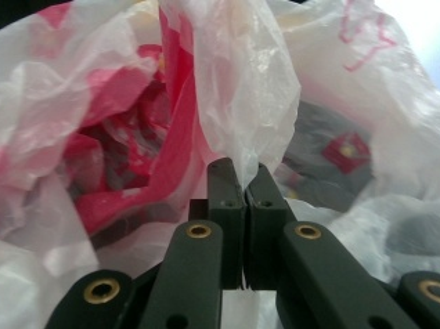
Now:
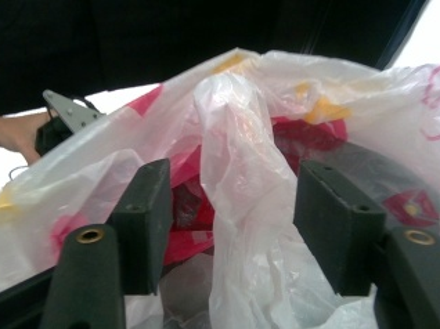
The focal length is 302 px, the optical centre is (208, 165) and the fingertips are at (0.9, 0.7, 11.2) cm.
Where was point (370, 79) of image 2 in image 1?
[291, 12]
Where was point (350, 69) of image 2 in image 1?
[274, 3]
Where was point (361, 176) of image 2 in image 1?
[300, 129]
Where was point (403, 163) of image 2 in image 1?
[331, 107]
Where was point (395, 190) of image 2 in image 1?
[330, 136]
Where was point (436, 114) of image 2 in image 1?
[353, 43]
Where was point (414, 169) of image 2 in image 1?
[341, 110]
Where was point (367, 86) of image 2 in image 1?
[289, 20]
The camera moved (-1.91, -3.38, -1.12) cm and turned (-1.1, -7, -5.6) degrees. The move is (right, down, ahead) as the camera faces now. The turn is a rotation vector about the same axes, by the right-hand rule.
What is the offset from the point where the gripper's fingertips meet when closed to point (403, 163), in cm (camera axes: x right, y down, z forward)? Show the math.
Match in image 1: (331, 107)
Lens distortion: small
With the camera's turn undone = (331, 107) rotated by (1.1, 7, 5.6) degrees = (383, 112)
Parallax in y = 112 − 163 = -51 px
Pixels from centre = 112 − 165 = -53 px
Depth = (focal length × move down − pixels from centre × move ahead) / parallax = (302 × (-3.38) − (-53) × (-1.12)) / (-51) = (-1020.76 − 59.36) / (-51) = -1080.12 / (-51) = 21.2 cm
Right of the camera = (x − centre x) × depth / focal length = (403 − 208) × 21.2 / 302 = 13.7 cm
Down from the camera = (y − centre y) × depth / focal length = (163 − 165) × 21.2 / 302 = -0.1 cm
From the fingertips = (right, down, depth) − fingertips = (13.7, -0.1, 21.2) − (0.9, 0.7, 11.2) = (12.8, -0.8, 10.0) cm
Between the fingers? no
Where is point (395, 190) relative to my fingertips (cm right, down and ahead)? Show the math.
Match in image 1: (330, 136)
Lens distortion: small
With the camera's turn undone = (330, 136) rotated by (1.1, 7, 5.6) degrees = (378, 143)
Parallax in y = 143 − 190 = -47 px
Pixels from centre = 143 − 165 = -22 px
Depth = (focal length × move down − pixels from centre × move ahead) / parallax = (302 × (-3.38) − (-22) × (-1.12)) / (-47) = (-1020.76 − 24.64) / (-47) = -1045.4 / (-47) = 22.2 cm
Right of the camera = (x − centre x) × depth / focal length = (395 − 208) × 22.2 / 302 = 13.7 cm
Down from the camera = (y − centre y) × depth / focal length = (190 − 165) × 22.2 / 302 = 1.8 cm
From the fingertips = (right, down, depth) − fingertips = (13.7, 1.8, 22.2) − (0.9, 0.7, 11.2) = (12.8, 1.1, 11.0) cm
Between the fingers? no
